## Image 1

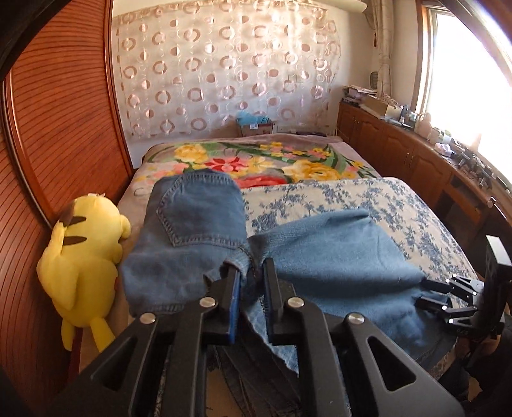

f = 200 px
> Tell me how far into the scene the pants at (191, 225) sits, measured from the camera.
247 millimetres
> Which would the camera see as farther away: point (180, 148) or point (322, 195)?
point (180, 148)
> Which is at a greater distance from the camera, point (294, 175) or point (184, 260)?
point (294, 175)
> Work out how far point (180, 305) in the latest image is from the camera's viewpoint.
172 millimetres
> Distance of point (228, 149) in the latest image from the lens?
1199 millimetres
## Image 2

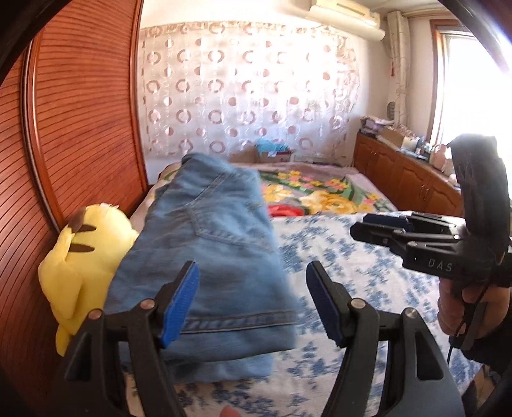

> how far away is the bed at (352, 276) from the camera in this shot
279 millimetres
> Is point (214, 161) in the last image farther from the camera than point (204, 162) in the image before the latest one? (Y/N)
N
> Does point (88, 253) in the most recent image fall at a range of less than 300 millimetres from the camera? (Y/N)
N
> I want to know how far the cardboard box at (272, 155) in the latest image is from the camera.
1812 millimetres
